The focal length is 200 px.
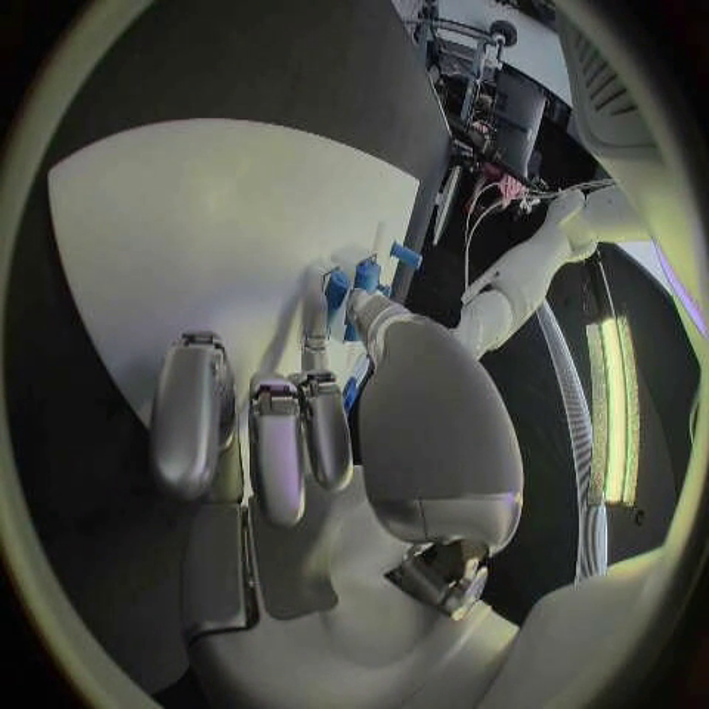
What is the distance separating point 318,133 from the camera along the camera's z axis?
0.08 meters

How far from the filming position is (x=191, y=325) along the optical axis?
66 millimetres

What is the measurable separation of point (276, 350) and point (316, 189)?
0.281 ft

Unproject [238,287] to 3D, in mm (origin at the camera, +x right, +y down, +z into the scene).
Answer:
(-51, -25, 82)

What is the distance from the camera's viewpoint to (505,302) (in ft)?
0.91

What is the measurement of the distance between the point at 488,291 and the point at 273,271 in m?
0.36

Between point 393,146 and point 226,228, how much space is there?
0.585 feet

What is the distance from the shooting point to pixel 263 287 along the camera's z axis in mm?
96

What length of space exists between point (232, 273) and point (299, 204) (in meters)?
0.05

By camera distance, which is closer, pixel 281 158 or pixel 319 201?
pixel 281 158

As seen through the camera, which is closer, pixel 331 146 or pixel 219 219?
pixel 219 219

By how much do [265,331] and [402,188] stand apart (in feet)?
0.73

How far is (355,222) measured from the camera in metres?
0.15

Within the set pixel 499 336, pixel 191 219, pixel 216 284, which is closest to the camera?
pixel 191 219

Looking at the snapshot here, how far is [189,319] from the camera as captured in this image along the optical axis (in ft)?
0.21

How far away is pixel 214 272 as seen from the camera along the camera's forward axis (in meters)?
0.07

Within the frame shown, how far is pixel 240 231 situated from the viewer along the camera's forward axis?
71mm

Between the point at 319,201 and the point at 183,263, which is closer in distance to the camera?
the point at 183,263

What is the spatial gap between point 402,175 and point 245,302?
219 millimetres

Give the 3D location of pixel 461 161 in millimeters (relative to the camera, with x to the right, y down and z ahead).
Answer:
(343, -469, 438)

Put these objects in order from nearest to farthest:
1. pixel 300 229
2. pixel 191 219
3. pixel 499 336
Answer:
1. pixel 191 219
2. pixel 300 229
3. pixel 499 336

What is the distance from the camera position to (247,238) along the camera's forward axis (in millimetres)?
75

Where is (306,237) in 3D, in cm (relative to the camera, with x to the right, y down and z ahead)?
(-2.5, -5.6, 11.0)
